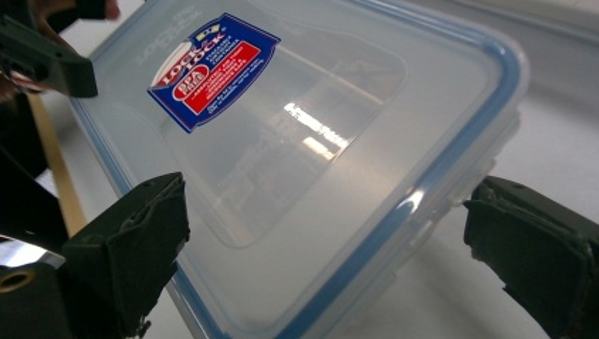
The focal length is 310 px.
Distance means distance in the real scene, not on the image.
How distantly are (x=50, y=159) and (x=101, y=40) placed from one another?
0.478ft

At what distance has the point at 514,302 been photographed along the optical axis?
11.6cm

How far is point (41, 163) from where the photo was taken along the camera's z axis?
1.159 feet

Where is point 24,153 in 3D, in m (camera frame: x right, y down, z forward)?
(-0.308, -0.018, 0.343)

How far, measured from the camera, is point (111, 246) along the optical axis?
6.0 cm

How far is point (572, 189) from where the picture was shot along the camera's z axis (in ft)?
0.41

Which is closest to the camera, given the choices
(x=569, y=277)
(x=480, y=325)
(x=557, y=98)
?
(x=569, y=277)

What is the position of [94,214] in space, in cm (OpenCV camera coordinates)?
(-14.6, 3.2, 21.9)

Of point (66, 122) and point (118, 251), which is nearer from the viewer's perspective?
point (118, 251)

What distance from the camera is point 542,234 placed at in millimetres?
64

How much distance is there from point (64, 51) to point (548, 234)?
197 millimetres

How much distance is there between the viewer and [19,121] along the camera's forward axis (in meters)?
0.33

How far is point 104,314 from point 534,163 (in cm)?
16.2

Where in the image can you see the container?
[304, 141]

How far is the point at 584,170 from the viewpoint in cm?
12.6

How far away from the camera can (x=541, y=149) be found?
13.5 centimetres

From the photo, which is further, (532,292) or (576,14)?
(576,14)

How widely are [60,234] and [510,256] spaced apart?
0.48 meters
